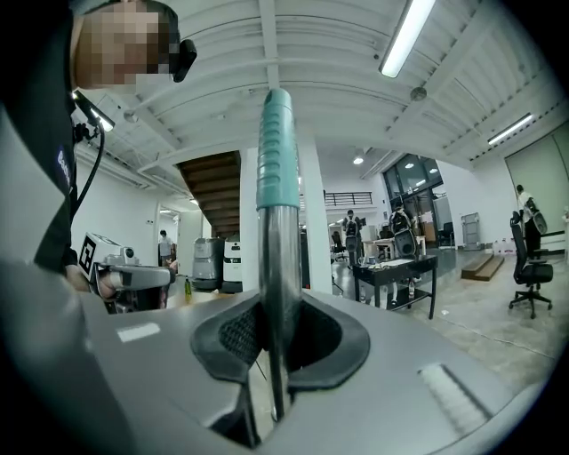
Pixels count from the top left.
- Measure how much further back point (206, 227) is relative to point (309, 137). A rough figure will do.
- The gap is 2.0 m.
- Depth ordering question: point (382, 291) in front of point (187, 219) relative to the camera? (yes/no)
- Yes
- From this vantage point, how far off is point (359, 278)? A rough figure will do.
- Around 1.4 m.
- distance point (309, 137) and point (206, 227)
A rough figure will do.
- Just about 3.5 m.
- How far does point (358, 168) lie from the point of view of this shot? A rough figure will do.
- 6.9 m or so.
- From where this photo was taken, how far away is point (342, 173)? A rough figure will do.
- That's 6.9 m.
